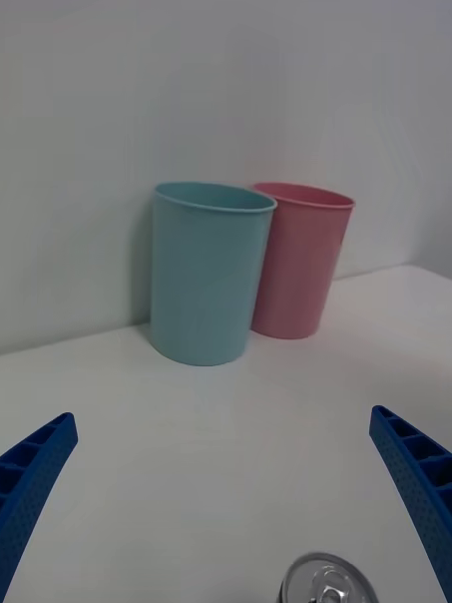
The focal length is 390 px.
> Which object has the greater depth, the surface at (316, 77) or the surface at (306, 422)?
the surface at (316, 77)
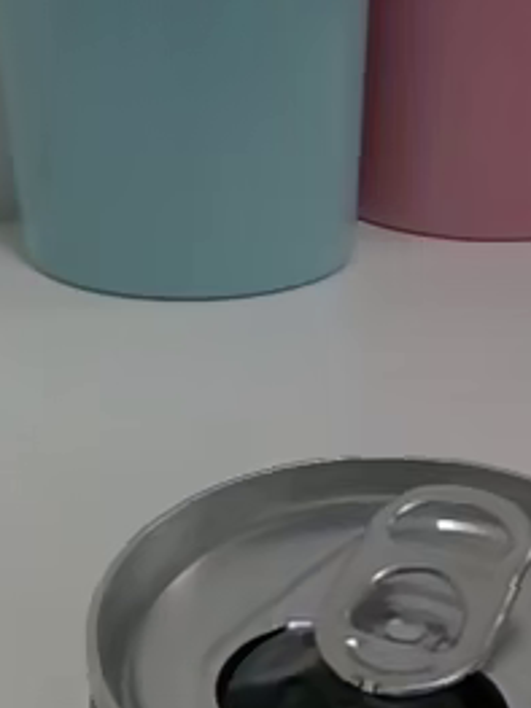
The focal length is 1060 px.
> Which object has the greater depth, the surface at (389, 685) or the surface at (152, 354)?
the surface at (152, 354)
